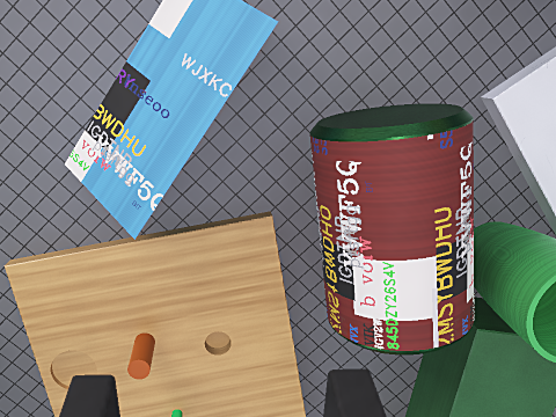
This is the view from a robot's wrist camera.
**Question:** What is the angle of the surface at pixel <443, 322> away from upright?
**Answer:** approx. 76 degrees

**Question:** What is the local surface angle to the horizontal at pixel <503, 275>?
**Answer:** approx. 88 degrees

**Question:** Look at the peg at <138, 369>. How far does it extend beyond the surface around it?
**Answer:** approx. 1 inch

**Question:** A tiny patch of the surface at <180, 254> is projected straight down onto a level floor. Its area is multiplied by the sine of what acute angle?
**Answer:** approx. 90 degrees

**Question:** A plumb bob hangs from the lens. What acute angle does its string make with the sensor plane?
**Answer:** approx. 72 degrees

